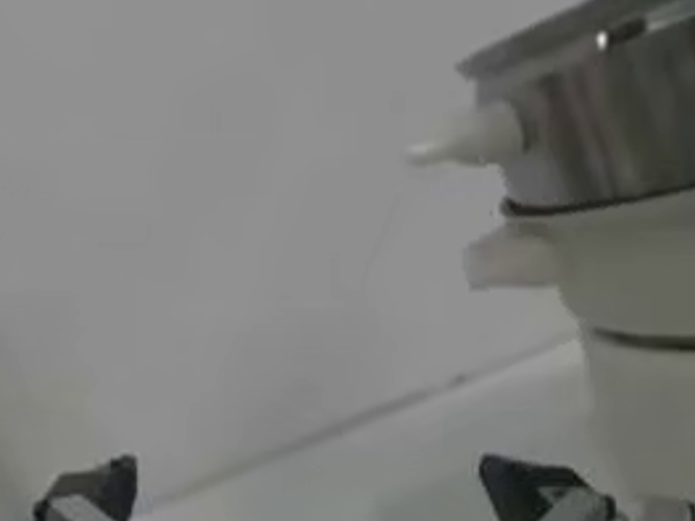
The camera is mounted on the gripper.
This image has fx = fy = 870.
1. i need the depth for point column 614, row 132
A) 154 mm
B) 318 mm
B
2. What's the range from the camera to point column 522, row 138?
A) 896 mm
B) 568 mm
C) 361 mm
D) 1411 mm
C
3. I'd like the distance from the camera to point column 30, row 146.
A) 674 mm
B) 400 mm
A
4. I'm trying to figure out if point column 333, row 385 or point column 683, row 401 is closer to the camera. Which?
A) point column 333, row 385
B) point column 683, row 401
B
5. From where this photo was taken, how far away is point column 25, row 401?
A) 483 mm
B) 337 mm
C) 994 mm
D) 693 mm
D
